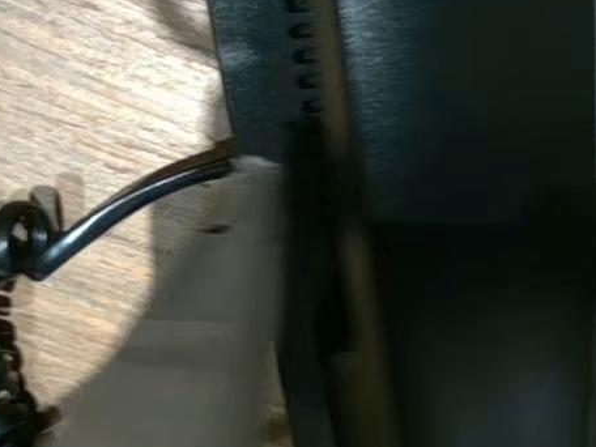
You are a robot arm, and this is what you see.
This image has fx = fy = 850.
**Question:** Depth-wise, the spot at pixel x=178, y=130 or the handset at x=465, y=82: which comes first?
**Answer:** Comparing the spot at pixel x=178, y=130 with the handset at x=465, y=82, the nearer to the camera is the handset at x=465, y=82.

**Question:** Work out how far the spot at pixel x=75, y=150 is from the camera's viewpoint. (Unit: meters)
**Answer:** The spot at pixel x=75, y=150 is at a depth of 0.199 meters.

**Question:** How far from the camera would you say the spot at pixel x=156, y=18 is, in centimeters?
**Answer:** The distance between the lens and the spot at pixel x=156, y=18 is 18.9 centimeters.

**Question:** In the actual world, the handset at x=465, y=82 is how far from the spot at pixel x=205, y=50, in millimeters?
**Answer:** A string stretched from the handset at x=465, y=82 to the spot at pixel x=205, y=50 would measure 112 millimeters.

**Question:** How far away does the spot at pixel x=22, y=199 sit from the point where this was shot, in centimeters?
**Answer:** The camera is separated from the spot at pixel x=22, y=199 by 20.1 centimeters.

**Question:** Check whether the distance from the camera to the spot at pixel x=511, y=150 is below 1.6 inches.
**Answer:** No.

